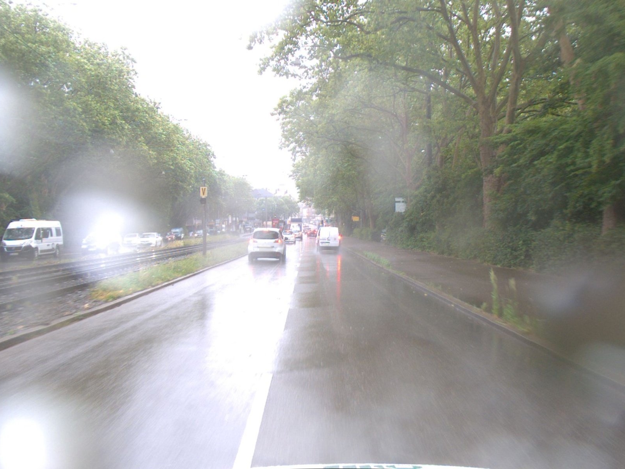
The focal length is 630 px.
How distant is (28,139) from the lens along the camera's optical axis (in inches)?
1918

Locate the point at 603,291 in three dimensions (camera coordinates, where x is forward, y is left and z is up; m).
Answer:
(13.91, -6.53, -1.22)

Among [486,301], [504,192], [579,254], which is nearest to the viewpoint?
[486,301]

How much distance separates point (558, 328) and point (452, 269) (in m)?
13.9

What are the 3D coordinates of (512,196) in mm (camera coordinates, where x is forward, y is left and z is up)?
(24850, -7984, 1464)

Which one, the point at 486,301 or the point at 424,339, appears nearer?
the point at 424,339

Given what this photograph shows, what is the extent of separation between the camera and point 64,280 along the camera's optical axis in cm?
1896

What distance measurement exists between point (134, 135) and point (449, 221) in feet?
130

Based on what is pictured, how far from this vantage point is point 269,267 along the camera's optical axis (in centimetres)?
3090

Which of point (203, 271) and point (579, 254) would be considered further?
point (203, 271)

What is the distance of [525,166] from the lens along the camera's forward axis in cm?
1953

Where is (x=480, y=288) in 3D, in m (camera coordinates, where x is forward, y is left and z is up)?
(15.41, -4.15, -1.27)

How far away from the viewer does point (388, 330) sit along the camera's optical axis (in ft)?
32.6

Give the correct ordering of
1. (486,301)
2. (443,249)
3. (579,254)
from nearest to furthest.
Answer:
(486,301) < (579,254) < (443,249)

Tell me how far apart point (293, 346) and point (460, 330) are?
2.98 metres

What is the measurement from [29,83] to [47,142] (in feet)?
18.4

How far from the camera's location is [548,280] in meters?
16.8

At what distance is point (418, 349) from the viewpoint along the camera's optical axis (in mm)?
8368

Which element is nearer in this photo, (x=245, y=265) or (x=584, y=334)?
(x=584, y=334)

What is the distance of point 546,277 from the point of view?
17589 mm

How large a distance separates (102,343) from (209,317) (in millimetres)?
19836

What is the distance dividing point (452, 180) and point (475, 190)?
324 centimetres

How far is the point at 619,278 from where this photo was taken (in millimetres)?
14922
